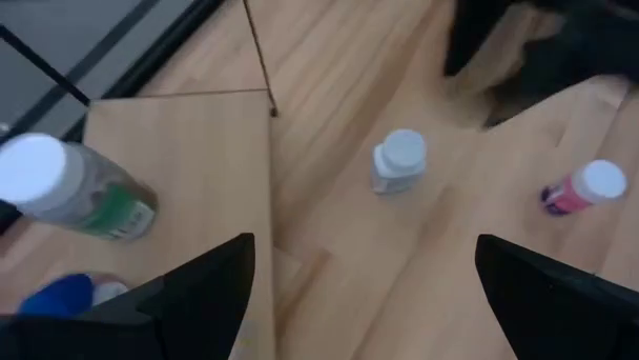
Camera view: the blue bottle at pixel (58, 295) left or right of the gripper?
[A] left [B] right
[A]
Camera view: the green-labelled bottle at pixel (73, 195) left or right of the gripper?
[A] right [B] left
[B]
Does the hand have to go higher or lower in its camera image to point at the blue bottle at pixel (58, 295)?
[A] down [B] up
[A]
Tell me how far into the scene the green-labelled bottle at pixel (73, 195) sits, measured from the camera.
[A] 1251 mm [B] 228 mm [C] 402 mm [D] 709 mm
[B]
